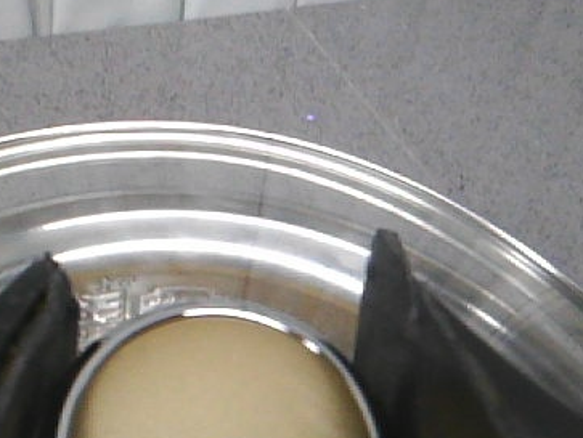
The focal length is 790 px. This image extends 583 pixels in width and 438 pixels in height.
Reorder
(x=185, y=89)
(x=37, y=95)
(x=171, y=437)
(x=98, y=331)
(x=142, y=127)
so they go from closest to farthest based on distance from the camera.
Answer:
(x=171, y=437), (x=98, y=331), (x=142, y=127), (x=37, y=95), (x=185, y=89)

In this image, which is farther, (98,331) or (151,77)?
(151,77)

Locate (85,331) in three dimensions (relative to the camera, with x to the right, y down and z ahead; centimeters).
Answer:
(-4.4, 2.4, 17.1)

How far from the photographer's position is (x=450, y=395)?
0.10 m

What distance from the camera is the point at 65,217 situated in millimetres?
185

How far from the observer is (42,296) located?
4.27 inches

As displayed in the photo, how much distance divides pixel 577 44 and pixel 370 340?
0.57 m

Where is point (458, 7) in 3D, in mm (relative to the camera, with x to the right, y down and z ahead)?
(137, -174, 645)

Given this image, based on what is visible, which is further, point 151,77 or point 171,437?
point 151,77

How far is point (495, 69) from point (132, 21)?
0.874ft

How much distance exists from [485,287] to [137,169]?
3.51 inches

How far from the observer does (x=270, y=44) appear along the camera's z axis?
0.56 m

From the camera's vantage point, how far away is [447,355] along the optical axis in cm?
10.2

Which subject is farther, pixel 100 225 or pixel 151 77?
pixel 151 77

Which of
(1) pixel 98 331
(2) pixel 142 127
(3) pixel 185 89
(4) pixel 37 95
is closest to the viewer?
(1) pixel 98 331

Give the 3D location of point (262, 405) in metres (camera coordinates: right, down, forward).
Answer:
(-0.004, 0.024, 0.107)

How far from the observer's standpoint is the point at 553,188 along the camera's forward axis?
494mm

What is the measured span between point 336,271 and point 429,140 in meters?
0.32

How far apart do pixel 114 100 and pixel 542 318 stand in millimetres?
347

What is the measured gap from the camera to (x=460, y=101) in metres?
0.55

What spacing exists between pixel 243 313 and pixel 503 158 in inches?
16.41

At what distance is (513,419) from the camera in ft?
0.29

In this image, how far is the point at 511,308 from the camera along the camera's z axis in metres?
0.19
